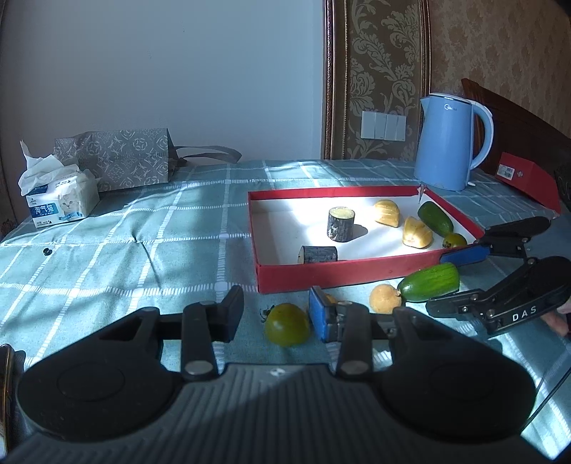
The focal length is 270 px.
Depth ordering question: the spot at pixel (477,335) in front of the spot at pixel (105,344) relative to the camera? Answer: No.
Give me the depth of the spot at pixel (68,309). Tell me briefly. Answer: From where the picture was taken, the spot at pixel (68,309) is about 0.205 meters away.
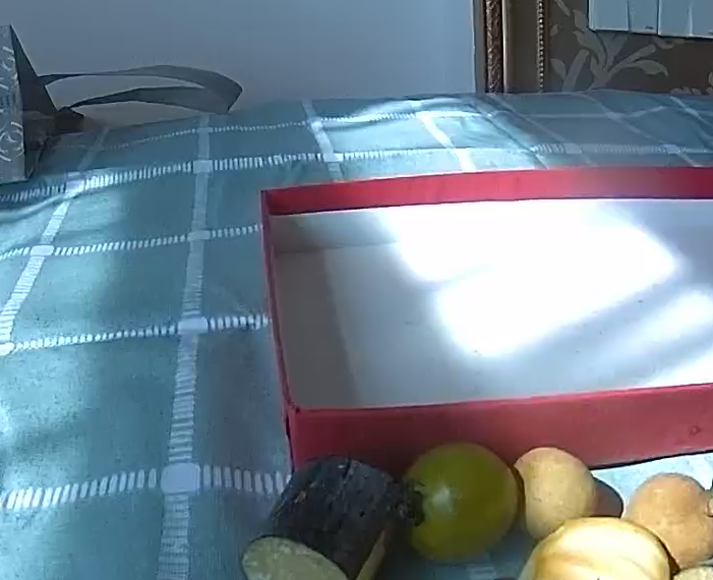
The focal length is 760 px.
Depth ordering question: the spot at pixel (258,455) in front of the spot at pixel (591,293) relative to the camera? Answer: Yes.
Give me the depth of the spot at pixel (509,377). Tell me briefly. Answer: From where the picture was taken, the spot at pixel (509,377) is about 0.284 meters away.
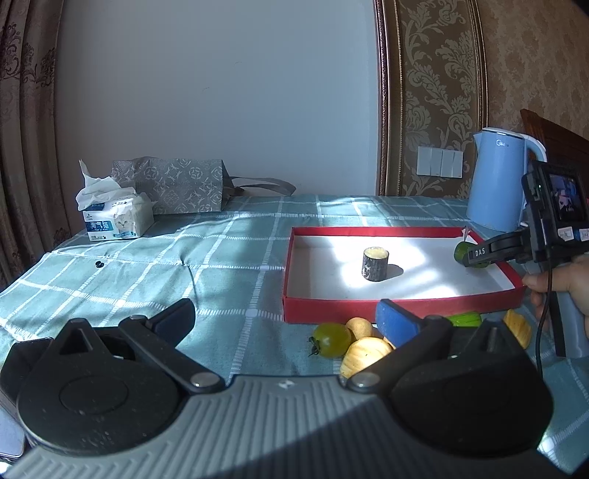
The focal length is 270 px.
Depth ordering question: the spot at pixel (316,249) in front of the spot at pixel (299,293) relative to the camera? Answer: No.
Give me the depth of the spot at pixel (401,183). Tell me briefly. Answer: From where the picture was taken, the spot at pixel (401,183) is about 0.772 meters away.
